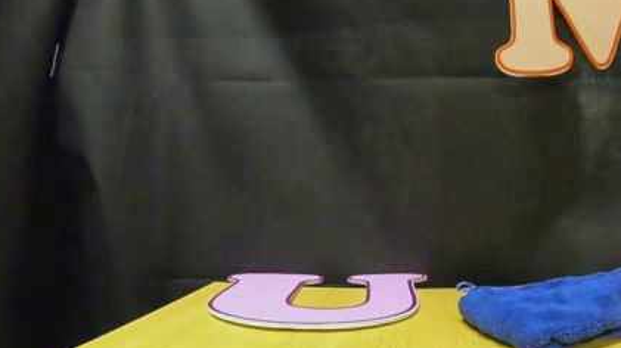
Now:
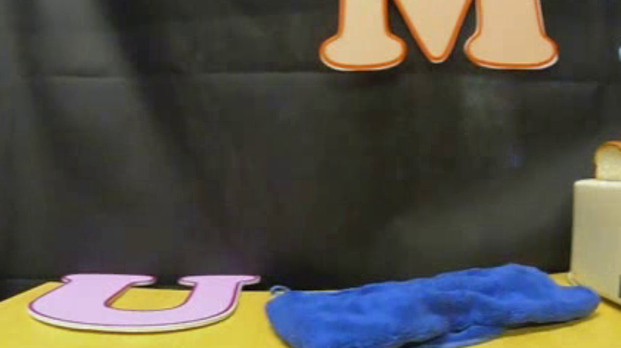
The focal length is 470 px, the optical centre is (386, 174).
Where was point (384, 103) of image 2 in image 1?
[552, 107]
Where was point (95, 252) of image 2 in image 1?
[262, 253]
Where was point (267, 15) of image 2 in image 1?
[436, 22]
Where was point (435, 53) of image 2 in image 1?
[600, 60]
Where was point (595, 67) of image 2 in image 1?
out of view
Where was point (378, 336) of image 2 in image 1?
[585, 323]
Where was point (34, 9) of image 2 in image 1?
[188, 15]
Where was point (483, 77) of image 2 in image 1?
out of view
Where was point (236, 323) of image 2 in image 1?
[425, 319]
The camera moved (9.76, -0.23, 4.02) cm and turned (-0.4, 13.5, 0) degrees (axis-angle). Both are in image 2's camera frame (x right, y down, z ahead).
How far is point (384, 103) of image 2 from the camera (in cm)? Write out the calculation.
Match in image 1: (552, 107)
Lens distortion: too large to triangulate
Depth by eye ~ 71.0 cm
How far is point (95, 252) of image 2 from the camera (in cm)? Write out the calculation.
Match in image 1: (262, 253)
Lens distortion: too large to triangulate
Depth by eye ~ 68.5 cm
